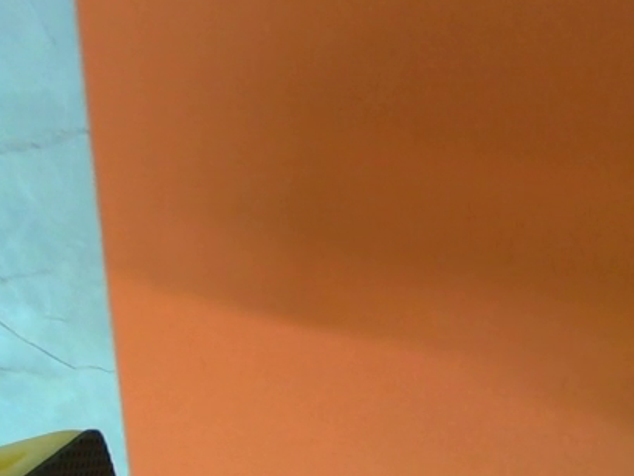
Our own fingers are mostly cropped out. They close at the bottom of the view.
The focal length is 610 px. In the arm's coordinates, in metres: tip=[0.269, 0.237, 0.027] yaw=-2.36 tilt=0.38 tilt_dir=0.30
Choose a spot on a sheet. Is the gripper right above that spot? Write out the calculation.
Sheet: at (447, 166)
Going straight down, the gripper lands at: (432, 404)
Offset right in the image ≈ 0.002 m
Offset up in the image ≈ 0.043 m
Image right, in the arm's axes = (cos(yaw), sin(yaw)) = (cos(-2.36), sin(-2.36)) = (-0.710, -0.704)
Image up, in the arm's axes = (-sin(yaw), cos(yaw)) = (0.704, -0.710)
Move = offset right · image right + offset up · image up = 0.002 · (-0.710, -0.704) + 0.043 · (0.704, -0.710) = (0.029, -0.032) m
Goal = tip + move = (0.269, 0.237) + (0.029, -0.032) = (0.298, 0.205) m
Length of the move = √(0.029² + (-0.032)²) = 0.043 m
Lined up (within 0.02 m)? 0.043 ≥ 0.02, so no
